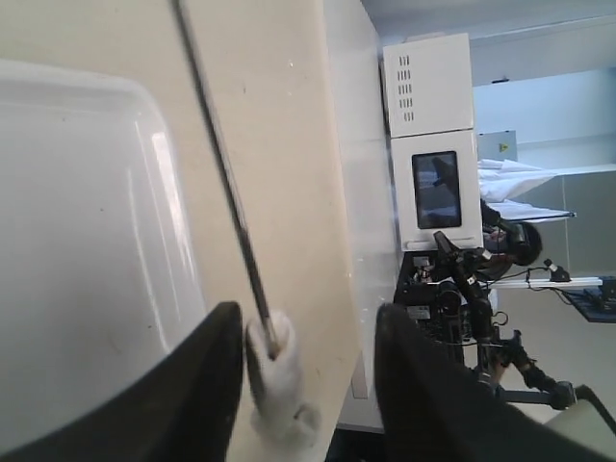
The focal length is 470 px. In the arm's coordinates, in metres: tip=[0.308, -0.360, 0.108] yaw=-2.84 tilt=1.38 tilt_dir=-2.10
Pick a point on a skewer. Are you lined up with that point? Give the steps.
Skewer: pixel (220, 163)
Going straight down, the gripper lands: left of the picture
Error right in the picture ≈ 0.163 m
Error up in the picture ≈ 0.140 m
Picture right, in the arm's axes = (cos(yaw), sin(yaw)) = (cos(-2.84), sin(-2.84)) = (-0.955, -0.297)
Picture up, in the arm's axes = (-sin(yaw), cos(yaw)) = (0.297, -0.955)
Move = error right · picture right + error up · picture up = 0.163 · (-0.955, -0.297) + 0.140 · (0.297, -0.955) = (-0.114, -0.182) m
New position = tip + move = (0.308, -0.360) + (-0.114, -0.182) = (0.194, -0.542) m
Distance to move = √((-0.114)² + (-0.182)²) = 0.215 m
Lined up (within 0.02 m)? 0.215 ≥ 0.02, so no
